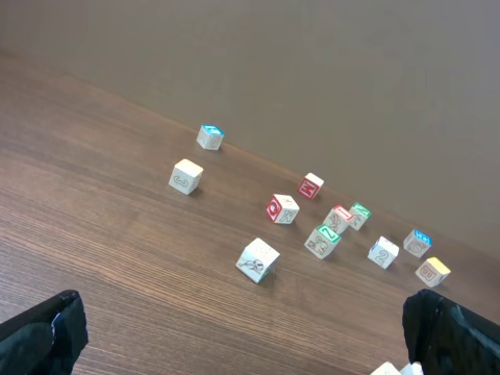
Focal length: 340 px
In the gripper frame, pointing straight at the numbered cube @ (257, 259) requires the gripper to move down.
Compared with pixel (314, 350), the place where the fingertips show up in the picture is higher.
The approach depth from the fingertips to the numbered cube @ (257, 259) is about 20.6 centimetres.
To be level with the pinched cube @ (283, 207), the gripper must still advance 32.3 centimetres.
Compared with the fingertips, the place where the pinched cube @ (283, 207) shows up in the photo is higher.
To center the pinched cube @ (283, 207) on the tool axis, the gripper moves 4.3 centimetres right and 14.9 centimetres down.
